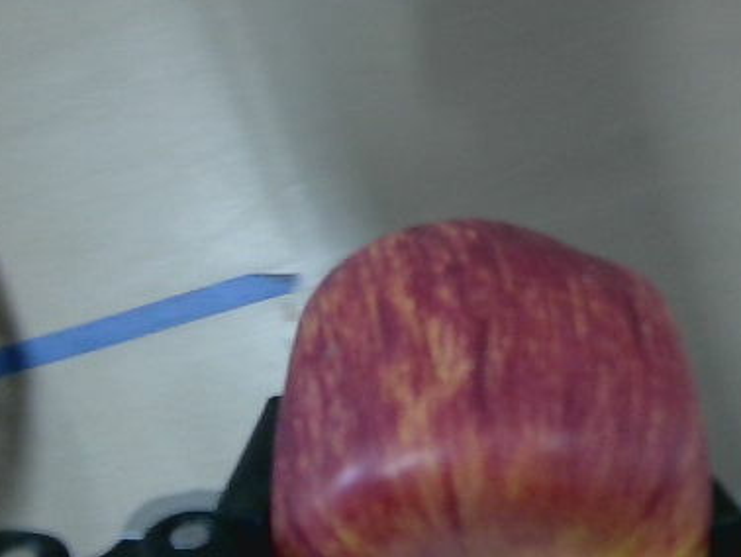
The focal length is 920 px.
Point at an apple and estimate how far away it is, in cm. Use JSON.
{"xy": [491, 438], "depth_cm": 10.5}
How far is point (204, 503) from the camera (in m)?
0.32
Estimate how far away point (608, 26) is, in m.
0.26
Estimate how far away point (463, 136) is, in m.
0.28
